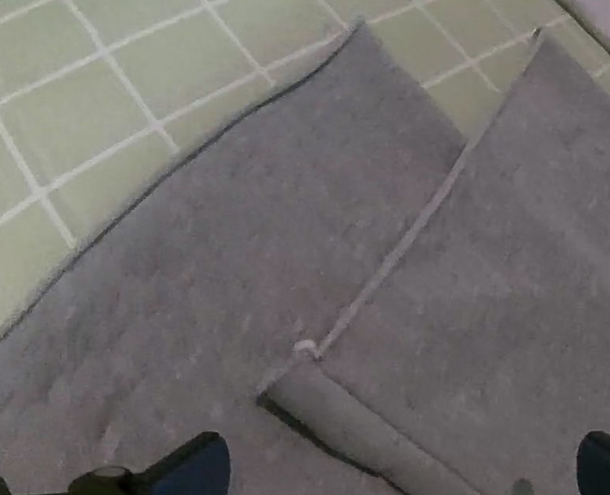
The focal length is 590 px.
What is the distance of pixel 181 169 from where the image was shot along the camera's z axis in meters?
0.151

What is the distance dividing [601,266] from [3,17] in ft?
0.701

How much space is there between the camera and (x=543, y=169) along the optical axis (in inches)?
7.53

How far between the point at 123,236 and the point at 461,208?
99mm

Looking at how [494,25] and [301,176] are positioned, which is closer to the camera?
[301,176]

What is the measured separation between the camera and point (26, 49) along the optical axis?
5.92 inches

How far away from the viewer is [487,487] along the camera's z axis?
0.456 ft

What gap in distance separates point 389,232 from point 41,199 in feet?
0.311

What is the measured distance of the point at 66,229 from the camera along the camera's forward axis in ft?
0.445

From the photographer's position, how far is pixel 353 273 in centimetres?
15.4

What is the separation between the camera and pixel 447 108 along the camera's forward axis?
7.39 inches

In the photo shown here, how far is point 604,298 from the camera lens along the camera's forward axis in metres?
0.177

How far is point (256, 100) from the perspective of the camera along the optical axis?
16.6cm

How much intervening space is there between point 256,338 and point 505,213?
9.1 centimetres

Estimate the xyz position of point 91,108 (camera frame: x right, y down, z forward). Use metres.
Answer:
(-0.059, -0.039, 0.150)

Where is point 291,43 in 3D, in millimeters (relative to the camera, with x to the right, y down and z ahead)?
(-6, -65, 179)

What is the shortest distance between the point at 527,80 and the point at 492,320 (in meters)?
0.104

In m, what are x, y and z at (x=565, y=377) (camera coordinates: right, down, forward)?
(0.078, 0.039, 0.160)

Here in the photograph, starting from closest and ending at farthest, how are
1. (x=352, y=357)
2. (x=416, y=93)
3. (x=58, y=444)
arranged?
(x=58, y=444), (x=352, y=357), (x=416, y=93)

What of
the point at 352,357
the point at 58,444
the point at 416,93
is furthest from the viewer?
the point at 416,93

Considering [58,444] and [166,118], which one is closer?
[58,444]

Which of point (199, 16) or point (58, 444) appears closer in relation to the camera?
point (58, 444)

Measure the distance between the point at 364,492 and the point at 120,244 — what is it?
8.5cm
